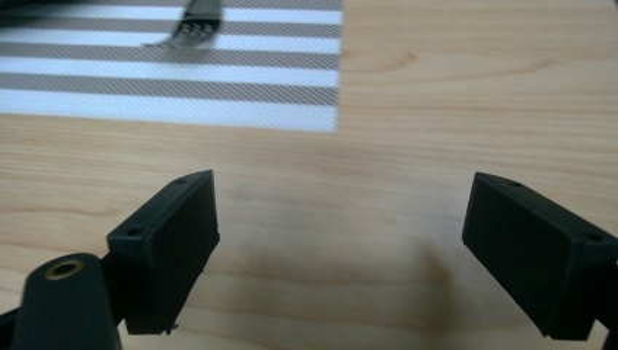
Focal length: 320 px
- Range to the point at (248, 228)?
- 5 inches
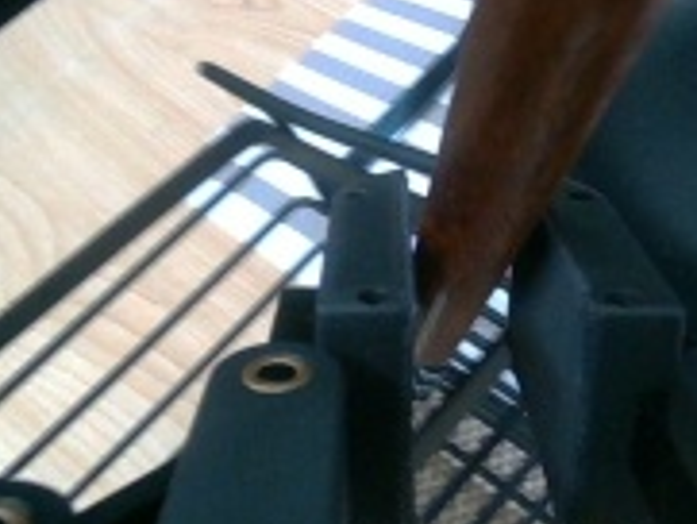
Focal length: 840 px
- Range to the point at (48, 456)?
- 11 inches
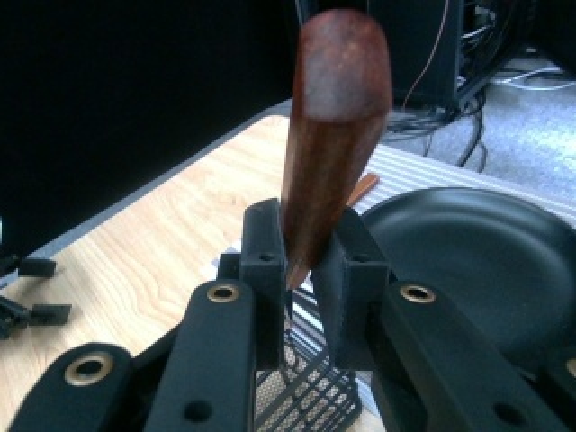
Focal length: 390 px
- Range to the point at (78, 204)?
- 42 inches
